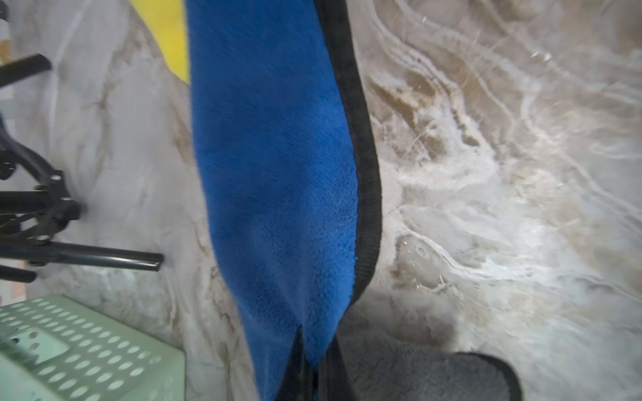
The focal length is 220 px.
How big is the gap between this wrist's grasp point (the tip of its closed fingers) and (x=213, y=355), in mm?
162

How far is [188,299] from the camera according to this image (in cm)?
20.8

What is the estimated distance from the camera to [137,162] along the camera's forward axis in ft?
0.726

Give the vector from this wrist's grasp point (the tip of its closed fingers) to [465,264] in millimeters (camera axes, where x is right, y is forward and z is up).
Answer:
(87, 37, 18)

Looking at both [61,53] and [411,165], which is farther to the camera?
[61,53]

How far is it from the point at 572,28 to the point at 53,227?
1.369ft

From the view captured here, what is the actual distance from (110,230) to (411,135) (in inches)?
12.00

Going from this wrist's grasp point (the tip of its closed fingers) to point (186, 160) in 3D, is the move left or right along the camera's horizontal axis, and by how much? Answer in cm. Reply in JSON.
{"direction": "left", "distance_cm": 11.7}

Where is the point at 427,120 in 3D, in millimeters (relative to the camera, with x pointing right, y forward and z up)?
(66, 135, 48)

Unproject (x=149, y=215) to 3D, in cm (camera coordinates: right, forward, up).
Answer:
(-16.5, 22.0, -0.8)

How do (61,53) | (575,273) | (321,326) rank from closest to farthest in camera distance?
1. (321,326)
2. (575,273)
3. (61,53)

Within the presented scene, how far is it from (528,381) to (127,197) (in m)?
0.344

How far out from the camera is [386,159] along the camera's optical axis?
0.144m

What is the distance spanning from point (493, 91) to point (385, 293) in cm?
12.8

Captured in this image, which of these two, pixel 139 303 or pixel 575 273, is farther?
pixel 139 303

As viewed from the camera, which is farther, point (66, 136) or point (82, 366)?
point (66, 136)

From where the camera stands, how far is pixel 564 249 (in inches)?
4.62

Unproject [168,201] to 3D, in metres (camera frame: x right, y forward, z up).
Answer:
(-0.140, 0.210, 0.004)

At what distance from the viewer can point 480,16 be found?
0.407ft

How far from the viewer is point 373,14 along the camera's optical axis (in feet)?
0.466

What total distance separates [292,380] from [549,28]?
0.189 metres

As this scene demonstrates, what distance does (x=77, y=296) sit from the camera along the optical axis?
0.884 ft

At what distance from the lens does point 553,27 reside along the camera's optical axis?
0.375ft

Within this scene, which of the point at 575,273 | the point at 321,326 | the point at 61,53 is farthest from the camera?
the point at 61,53

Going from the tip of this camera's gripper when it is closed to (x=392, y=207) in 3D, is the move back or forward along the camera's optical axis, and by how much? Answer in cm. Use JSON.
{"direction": "forward", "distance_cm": 4.9}

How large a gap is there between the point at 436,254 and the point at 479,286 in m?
0.028

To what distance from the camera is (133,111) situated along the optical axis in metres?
0.219
